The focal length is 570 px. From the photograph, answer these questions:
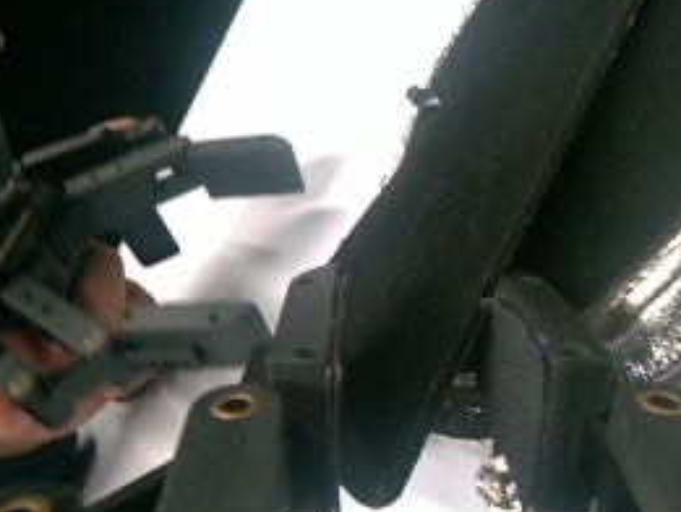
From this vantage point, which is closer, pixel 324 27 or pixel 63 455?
pixel 63 455

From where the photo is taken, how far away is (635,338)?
0.091 metres

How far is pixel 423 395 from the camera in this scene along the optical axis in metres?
0.092

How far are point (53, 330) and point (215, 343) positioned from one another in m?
0.052

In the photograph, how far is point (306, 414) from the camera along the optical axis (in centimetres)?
6.9

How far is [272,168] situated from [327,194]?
0.026 meters

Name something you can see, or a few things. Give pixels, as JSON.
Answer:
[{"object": "flat black strap", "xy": [489, 186]}]

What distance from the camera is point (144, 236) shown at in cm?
24.6

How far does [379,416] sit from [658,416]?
0.164 ft

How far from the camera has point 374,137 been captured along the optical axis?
21.9 cm

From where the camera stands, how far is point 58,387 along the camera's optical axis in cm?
20.0

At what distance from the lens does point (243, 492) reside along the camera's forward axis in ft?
0.168

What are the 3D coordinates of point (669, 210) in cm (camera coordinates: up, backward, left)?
(0.8, -9.7, -5.8)

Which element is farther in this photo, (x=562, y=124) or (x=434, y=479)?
(x=434, y=479)

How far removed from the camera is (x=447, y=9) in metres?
0.216

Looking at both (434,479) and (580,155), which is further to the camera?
(434,479)

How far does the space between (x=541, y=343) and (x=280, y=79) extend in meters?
0.305

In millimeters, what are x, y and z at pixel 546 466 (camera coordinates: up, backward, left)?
(-25, -66, -25)
